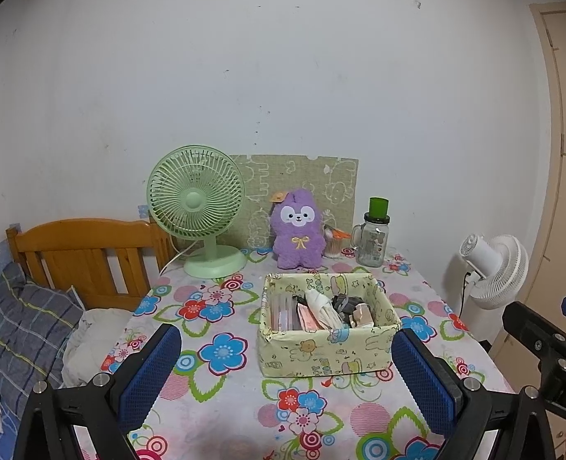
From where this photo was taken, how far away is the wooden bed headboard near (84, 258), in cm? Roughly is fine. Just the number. 73
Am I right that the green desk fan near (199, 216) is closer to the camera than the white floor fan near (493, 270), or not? Yes.
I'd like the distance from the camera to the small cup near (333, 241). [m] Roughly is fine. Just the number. 0.70
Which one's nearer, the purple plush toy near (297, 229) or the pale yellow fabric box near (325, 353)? pale yellow fabric box
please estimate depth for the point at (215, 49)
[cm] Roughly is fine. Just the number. 58
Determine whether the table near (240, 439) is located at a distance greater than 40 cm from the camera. No.
